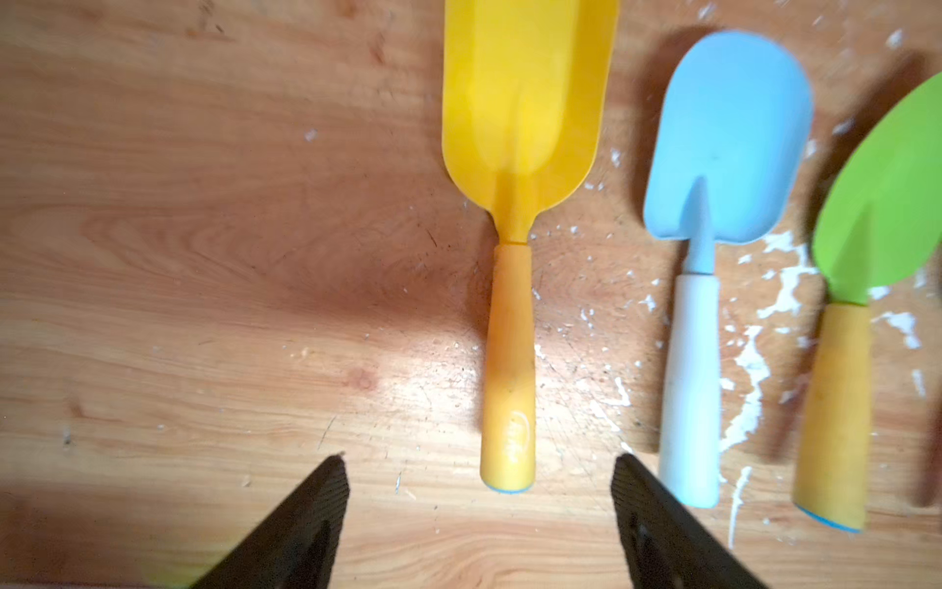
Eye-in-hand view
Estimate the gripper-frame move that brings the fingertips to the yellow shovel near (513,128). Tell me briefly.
That's 17 millimetres to the right, 79 millimetres up and 103 millimetres forward.
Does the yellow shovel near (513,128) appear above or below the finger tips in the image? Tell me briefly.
In the image, the yellow shovel near (513,128) is above the finger tips.
